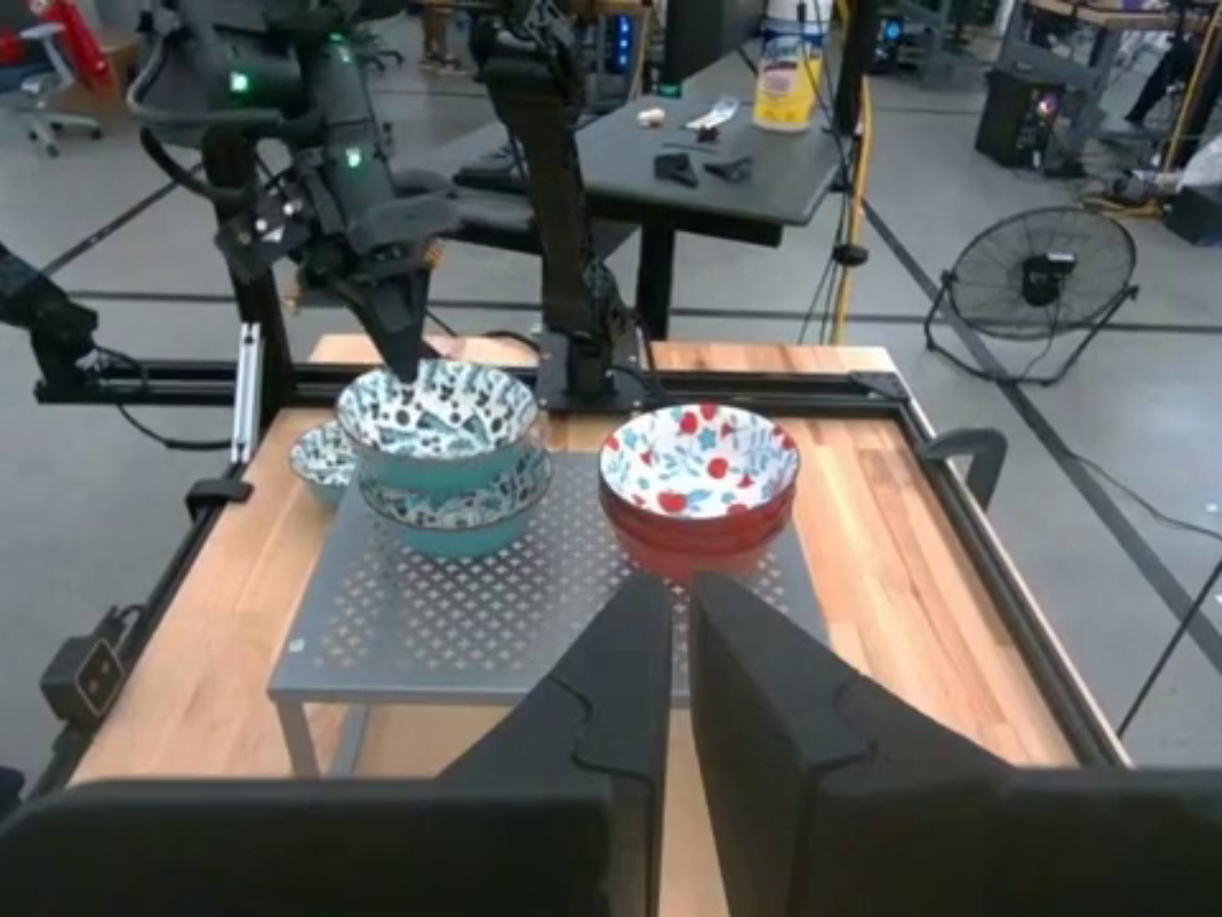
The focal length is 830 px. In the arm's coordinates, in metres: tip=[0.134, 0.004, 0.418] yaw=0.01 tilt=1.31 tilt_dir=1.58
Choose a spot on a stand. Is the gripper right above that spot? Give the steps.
Stand: pixel (556, 612)
Going straight down, the gripper lands: below the image
Error right in the image ≈ -0.029 m
Error up in the image ≈ 0.279 m
Image right, in the arm's axes = (cos(yaw), sin(yaw)) = (cos(0.01), sin(0.01)) = (1.000, 0.010)
Image up, in the arm's axes = (-sin(yaw), cos(yaw)) = (-0.010, 1.000)
Move = error right * image right + error up * image up = -0.029 * (1.000, 0.010) + 0.279 * (-0.010, 1.000) = (-0.032, 0.279) m
Goal = tip + move = (0.134, 0.004) + (-0.032, 0.279) = (0.102, 0.283) m
Distance to move = sqrt((-0.032)^2 + 0.279^2) = 0.281 m
Lined up (within 0.02 m)? 0.281 >= 0.02, so no
